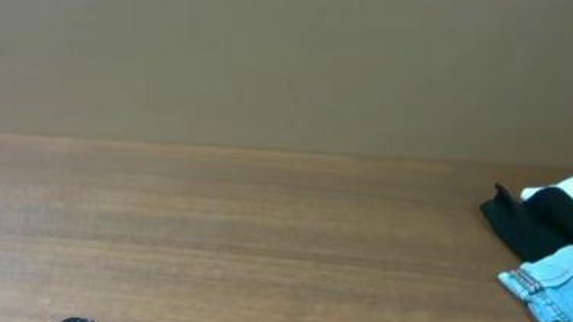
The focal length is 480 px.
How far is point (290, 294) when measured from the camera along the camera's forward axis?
0.392 metres

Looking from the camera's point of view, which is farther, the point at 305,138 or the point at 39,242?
the point at 305,138

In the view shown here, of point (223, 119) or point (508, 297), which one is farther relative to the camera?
point (223, 119)

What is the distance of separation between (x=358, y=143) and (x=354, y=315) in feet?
0.971

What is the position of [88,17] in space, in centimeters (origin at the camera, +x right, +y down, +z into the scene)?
(-23.7, -17.3, 59.9)

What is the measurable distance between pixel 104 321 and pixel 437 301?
258 mm

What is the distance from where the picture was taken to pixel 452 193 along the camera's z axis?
1.799 ft

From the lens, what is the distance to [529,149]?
596 mm

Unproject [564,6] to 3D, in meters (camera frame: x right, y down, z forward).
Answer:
(0.312, -0.173, 0.517)

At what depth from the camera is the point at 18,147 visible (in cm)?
65.2

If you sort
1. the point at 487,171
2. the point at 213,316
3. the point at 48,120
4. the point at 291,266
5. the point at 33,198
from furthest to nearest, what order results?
1. the point at 48,120
2. the point at 487,171
3. the point at 33,198
4. the point at 291,266
5. the point at 213,316

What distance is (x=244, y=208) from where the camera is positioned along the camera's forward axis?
0.516 m

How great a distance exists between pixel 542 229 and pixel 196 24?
44.4cm

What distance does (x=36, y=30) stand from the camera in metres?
0.615

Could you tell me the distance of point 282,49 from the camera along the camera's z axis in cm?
58.3

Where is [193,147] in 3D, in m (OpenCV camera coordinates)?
(-0.123, -0.018, 0.658)

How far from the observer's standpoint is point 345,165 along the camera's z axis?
615 mm

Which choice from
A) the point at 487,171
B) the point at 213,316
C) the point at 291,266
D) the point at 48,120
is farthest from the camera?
the point at 48,120

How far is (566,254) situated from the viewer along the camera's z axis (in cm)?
40.0

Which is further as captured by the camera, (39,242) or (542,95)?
(542,95)

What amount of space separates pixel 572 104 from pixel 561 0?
12.8 cm

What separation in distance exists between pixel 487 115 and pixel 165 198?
0.397m

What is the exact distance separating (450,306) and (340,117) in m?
0.297
